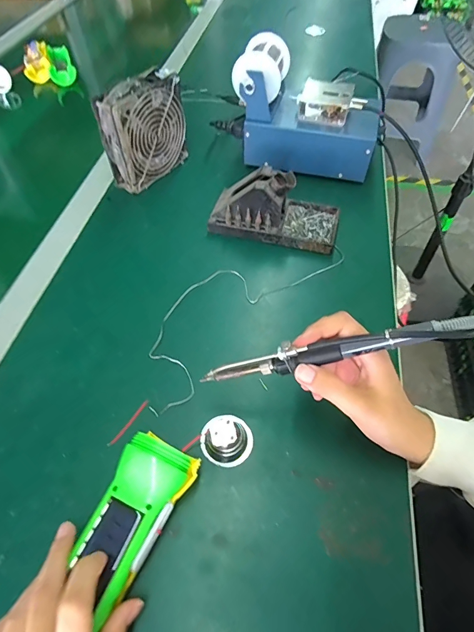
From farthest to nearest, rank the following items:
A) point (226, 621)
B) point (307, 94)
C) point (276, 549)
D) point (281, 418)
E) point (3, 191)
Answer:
point (3, 191)
point (307, 94)
point (281, 418)
point (276, 549)
point (226, 621)

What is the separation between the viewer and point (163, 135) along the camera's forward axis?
0.526m

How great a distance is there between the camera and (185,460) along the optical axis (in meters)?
0.280

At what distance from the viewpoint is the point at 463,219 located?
1598 millimetres

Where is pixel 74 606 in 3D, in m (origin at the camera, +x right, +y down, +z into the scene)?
(-0.087, 0.155, 0.200)

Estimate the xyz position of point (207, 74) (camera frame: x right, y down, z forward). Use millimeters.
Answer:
(-84, -695, 1078)

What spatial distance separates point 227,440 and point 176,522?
74 millimetres

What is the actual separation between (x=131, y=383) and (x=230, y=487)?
0.135 m

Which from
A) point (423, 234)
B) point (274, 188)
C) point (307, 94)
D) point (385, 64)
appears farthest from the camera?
point (385, 64)

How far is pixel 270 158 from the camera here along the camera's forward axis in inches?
21.72

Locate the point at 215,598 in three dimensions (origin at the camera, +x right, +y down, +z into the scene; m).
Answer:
(-0.015, 0.202, 0.269)

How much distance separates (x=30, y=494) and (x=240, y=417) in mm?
185

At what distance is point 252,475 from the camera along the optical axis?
31.6 cm

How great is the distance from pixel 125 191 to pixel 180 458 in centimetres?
40.6

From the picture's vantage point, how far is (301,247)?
0.465 m

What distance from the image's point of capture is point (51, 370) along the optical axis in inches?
14.66

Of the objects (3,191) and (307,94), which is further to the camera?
(3,191)

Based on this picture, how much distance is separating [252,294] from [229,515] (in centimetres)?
22.7

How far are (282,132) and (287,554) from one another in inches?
19.33

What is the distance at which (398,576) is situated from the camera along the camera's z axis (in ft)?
0.901

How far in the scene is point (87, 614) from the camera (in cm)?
20.4

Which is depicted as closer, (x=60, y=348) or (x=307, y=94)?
(x=60, y=348)

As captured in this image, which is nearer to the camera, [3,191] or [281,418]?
[281,418]
